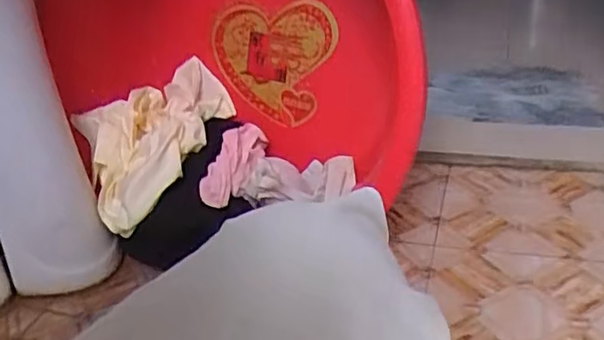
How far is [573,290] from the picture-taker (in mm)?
912

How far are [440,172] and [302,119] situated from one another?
0.328 meters

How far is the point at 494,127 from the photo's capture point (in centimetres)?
136.1

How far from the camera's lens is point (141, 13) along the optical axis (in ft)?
3.566

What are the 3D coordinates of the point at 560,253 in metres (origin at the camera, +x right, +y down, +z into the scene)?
(0.427, 0.138, 0.984)

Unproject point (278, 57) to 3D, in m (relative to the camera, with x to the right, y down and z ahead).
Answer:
(-0.043, -0.205, 1.085)

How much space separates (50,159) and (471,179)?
78.3 cm

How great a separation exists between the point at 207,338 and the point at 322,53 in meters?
0.779

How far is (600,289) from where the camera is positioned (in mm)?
904

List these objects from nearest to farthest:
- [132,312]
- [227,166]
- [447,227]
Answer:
[132,312] → [227,166] → [447,227]

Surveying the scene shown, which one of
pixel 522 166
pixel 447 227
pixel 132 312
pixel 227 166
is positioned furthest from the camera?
pixel 522 166

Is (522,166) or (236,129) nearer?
(236,129)

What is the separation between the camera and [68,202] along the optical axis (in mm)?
995

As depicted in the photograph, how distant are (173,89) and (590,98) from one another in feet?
3.635

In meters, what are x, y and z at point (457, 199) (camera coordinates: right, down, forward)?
(0.299, 0.057, 1.145)

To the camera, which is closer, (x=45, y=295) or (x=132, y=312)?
(x=132, y=312)

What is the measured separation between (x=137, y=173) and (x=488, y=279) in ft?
1.937

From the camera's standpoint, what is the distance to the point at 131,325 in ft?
1.037

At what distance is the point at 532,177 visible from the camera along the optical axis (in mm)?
1173

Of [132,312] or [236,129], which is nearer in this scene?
[132,312]

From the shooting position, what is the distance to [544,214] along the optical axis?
1.078 m

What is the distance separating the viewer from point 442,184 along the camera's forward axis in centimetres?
118.1

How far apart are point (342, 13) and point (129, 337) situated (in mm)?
755
